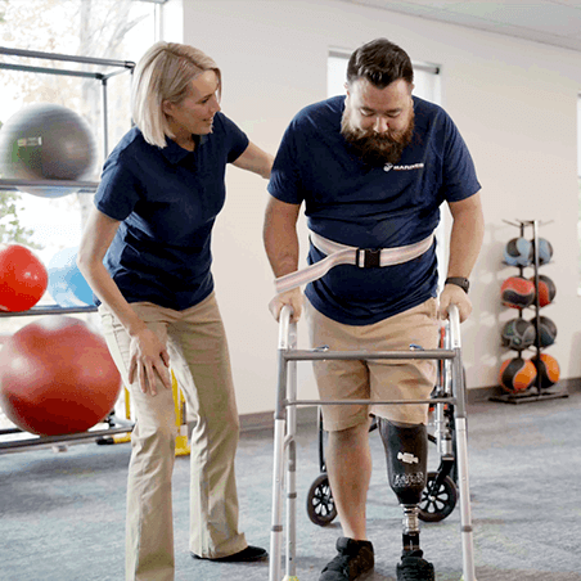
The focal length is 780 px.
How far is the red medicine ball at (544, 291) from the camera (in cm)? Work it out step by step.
Edge pixels: (539, 274), (550, 303)
Real size ~ 24.6 cm
Size in pixels = sqrt((550 - 539)**2 + (303 - 274)**2) = 31 px
Depth = focal length * real size / size in pixels = 780 * 24.6 / 31 = 619.0 cm
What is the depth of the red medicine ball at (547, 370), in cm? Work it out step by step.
Edge pixels: (541, 352), (554, 385)
Real size ~ 27.8 cm
Size in pixels = sqrt((554 - 541)**2 + (385 - 352)**2) = 35 px
Depth = focal length * real size / size in pixels = 780 * 27.8 / 35 = 619.5 cm
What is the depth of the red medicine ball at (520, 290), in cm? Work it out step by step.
Edge pixels: (500, 292), (535, 292)
Real size ~ 26.9 cm
Size in pixels = 535 - 500 = 35 px
Depth = focal length * real size / size in pixels = 780 * 26.9 / 35 = 599.5 cm
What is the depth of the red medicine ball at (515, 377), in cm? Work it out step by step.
Edge pixels: (498, 375), (536, 375)
Real size ~ 29.4 cm
Size in pixels = 536 - 498 = 38 px
Depth = focal length * real size / size in pixels = 780 * 29.4 / 38 = 603.5 cm
